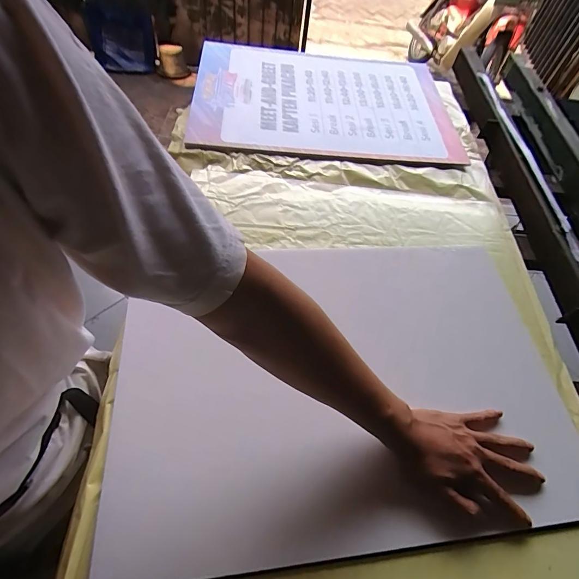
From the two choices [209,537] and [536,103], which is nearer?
[209,537]

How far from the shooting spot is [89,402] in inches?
18.37

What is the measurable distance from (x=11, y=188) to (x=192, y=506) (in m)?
0.42

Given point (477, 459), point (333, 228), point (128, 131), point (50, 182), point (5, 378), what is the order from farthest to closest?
point (333, 228) → point (477, 459) → point (5, 378) → point (128, 131) → point (50, 182)

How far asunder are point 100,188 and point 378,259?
46.7 cm

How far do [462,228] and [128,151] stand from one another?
2.043 ft

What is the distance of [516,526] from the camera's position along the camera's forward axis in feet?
1.35

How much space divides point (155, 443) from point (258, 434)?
0.14 m

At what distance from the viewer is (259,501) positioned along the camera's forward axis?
0.46 m

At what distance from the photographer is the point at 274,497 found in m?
0.46

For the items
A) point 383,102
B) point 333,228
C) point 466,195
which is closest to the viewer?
point 333,228

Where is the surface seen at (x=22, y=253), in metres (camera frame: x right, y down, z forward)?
(-0.161, -0.022, 0.221)

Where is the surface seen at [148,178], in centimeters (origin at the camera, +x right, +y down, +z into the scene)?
(-9.0, -7.1, 23.2)

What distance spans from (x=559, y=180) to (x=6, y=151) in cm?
99.8

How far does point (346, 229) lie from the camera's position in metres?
0.65

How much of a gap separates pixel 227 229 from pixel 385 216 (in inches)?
17.98

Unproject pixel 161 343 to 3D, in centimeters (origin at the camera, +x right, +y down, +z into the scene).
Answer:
(-18.6, 7.8, 52.9)

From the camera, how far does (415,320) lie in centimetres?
59.3

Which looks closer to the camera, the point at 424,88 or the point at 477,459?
the point at 477,459

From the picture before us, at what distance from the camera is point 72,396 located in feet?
1.44

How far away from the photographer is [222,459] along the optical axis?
1.615 feet

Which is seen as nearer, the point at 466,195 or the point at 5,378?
the point at 5,378

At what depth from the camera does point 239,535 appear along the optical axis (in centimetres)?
44.2
